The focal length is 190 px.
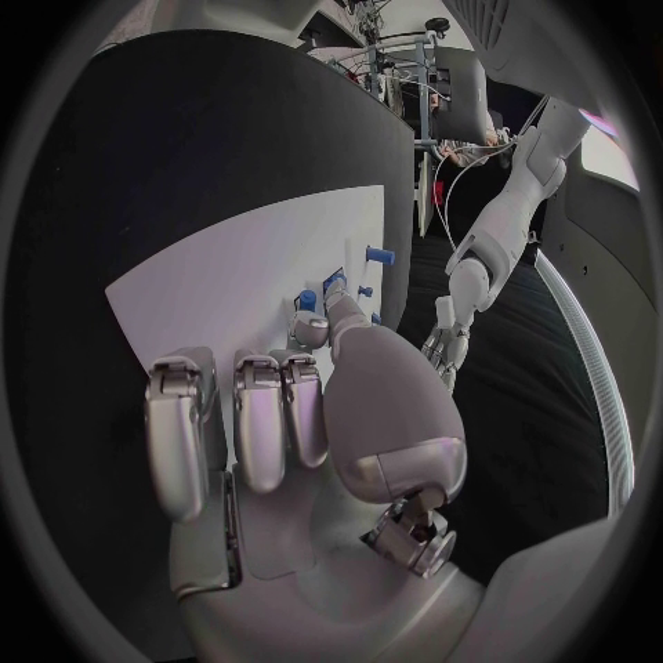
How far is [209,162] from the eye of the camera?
8.5cm

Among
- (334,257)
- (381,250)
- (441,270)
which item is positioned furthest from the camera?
(441,270)

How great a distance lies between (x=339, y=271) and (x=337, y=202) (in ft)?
0.228

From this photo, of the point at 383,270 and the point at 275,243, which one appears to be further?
the point at 383,270

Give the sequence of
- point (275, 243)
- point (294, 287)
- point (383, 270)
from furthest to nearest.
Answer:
point (383, 270)
point (294, 287)
point (275, 243)

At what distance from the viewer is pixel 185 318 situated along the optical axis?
94mm

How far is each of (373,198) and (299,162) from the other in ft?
0.593

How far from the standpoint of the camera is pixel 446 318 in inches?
12.04

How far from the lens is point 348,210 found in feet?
0.724

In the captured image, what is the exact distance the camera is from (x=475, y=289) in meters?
0.267

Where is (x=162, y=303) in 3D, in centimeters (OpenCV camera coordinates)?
(-9.3, -1.3, 8.0)

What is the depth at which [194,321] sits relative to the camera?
99mm

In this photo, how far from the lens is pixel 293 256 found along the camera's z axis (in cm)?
16.1

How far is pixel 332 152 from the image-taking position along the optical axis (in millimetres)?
174

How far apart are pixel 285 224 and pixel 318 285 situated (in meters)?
0.068

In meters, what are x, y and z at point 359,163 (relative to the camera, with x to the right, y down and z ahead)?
(0.048, -0.195, 0.225)

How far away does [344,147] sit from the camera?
190mm

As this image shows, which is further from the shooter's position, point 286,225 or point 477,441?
point 477,441

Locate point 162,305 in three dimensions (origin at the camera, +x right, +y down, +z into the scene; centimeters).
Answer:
(-9.3, -1.1, 8.0)

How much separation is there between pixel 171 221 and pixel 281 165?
0.094m

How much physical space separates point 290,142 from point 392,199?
32.2 centimetres

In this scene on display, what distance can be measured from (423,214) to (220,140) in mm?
1521
